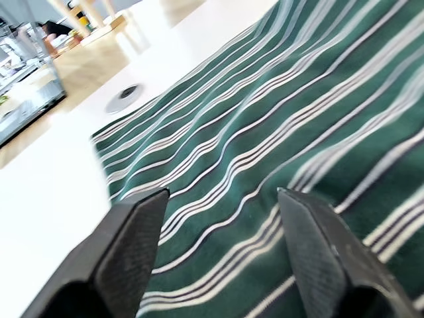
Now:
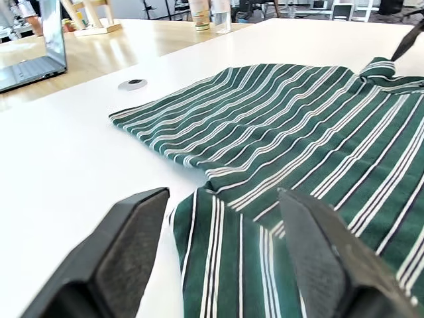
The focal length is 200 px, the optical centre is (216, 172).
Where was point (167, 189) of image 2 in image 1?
on the gripper
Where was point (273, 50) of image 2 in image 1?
out of view
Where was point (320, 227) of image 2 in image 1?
on the gripper
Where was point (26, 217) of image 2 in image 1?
out of view
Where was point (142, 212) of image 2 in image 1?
on the gripper
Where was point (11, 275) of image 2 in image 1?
out of view
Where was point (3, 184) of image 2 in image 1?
out of view
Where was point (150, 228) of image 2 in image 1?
on the gripper
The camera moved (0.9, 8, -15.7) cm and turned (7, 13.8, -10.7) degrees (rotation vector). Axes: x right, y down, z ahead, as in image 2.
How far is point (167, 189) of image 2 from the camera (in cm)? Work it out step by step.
Same point in image 1: it moves with the camera, so can't triangulate
Depth ≈ 9.9 cm
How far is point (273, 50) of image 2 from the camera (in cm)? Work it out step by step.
Same point in image 1: out of view, so can't triangulate
Depth ≈ 47.4 cm
